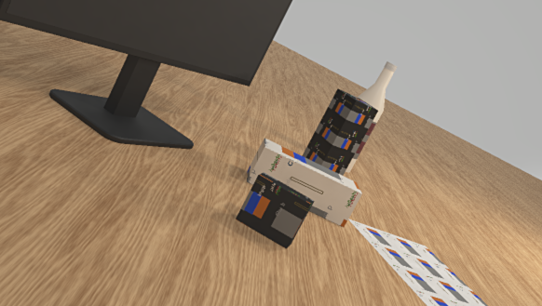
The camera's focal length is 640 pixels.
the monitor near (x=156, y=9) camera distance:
103.7 centimeters
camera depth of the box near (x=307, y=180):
114.3 centimeters
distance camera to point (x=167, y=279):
67.2 centimeters
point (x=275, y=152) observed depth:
112.9 centimeters
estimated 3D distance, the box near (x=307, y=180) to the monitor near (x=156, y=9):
38.5 centimeters
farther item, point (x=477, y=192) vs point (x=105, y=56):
Point (x=477, y=192)
